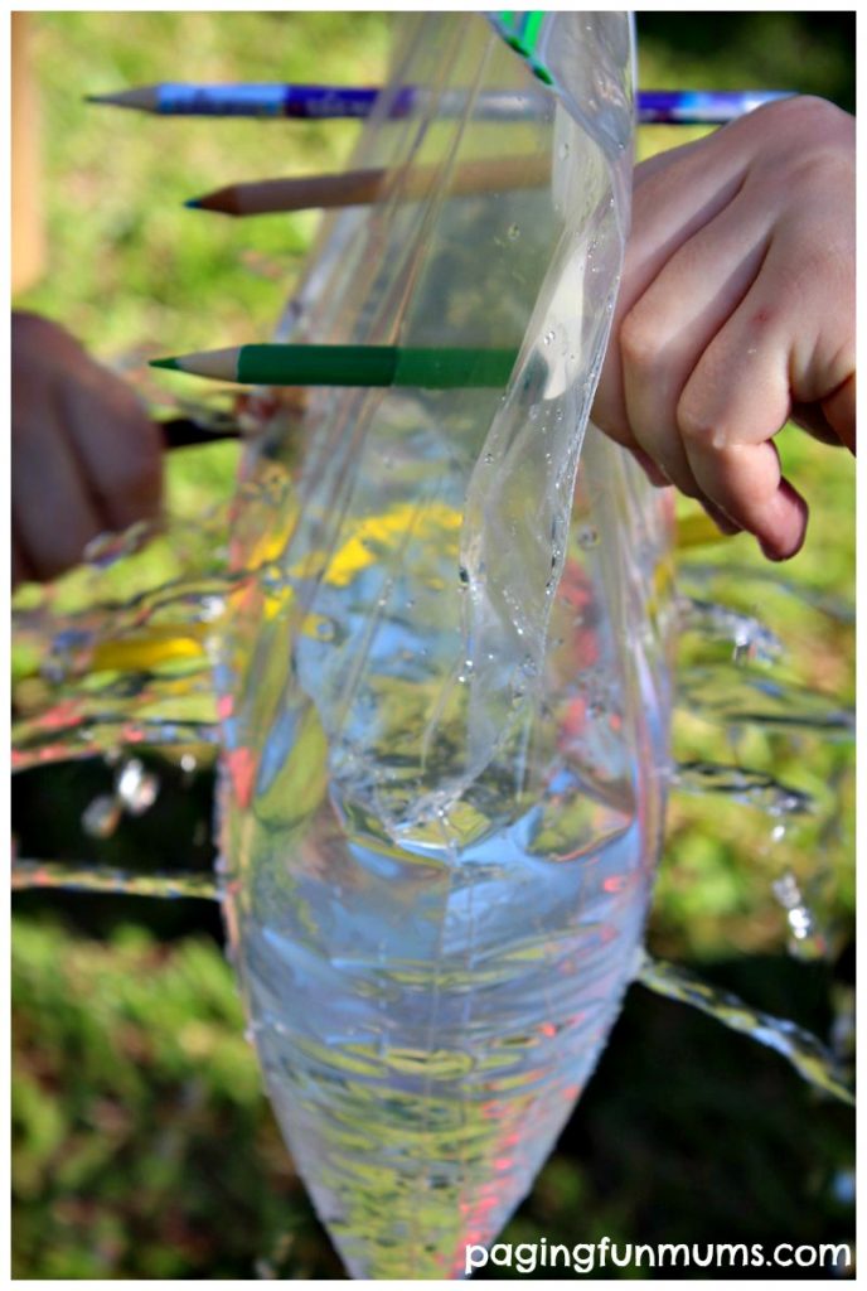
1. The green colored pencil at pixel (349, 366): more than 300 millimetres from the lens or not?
yes
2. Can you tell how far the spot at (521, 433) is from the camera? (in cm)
The camera is 42 centimetres from the spot at (521, 433).
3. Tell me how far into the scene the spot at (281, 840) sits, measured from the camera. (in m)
That's 0.50 metres.
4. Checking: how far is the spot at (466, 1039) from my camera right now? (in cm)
It's roughly 50 centimetres from the lens.
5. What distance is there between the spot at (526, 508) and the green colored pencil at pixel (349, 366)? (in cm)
7 centimetres
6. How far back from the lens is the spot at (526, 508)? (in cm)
42 centimetres or so.
